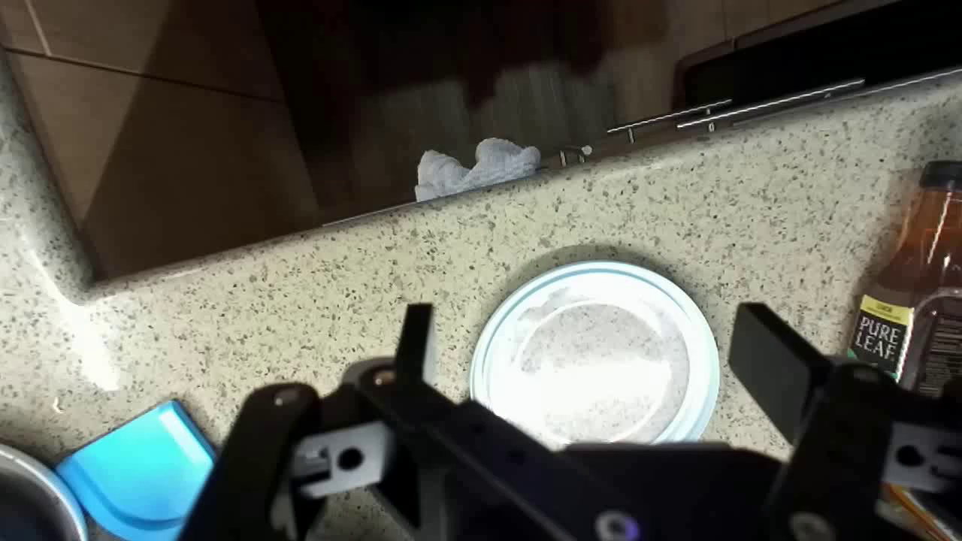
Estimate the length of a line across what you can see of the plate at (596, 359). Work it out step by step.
Actual size ≈ 18.5 cm
Edge pixels: (472, 361), (716, 346)
Size in the image = √((716 − 472)² + (361 − 346)²) = 244 px
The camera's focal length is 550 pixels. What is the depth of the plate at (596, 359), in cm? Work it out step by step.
Depth = focal length × actual size ÷ size in the image = 550 × 18.5 ÷ 244 = 41.7 cm
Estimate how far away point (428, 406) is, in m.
0.102
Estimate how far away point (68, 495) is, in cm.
41.1
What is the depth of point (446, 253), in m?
0.404
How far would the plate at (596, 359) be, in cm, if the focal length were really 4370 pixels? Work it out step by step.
Depth = focal length × actual size ÷ size in the image = 4370 × 18.5 ÷ 244 = 331.3 cm
